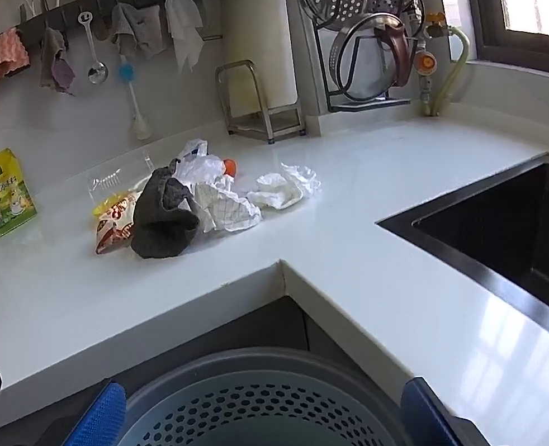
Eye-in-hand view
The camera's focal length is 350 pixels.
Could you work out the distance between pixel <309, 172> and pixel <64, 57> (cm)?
55.7
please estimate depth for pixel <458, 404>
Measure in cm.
13.4
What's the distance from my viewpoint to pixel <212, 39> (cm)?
71.7
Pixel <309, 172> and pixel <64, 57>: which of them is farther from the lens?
pixel <64, 57>
